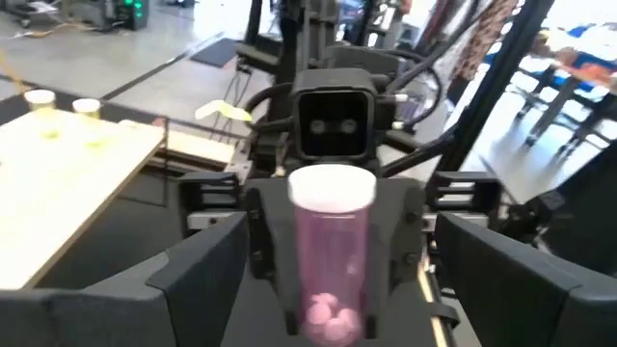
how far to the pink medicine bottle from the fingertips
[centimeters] 0.5 cm
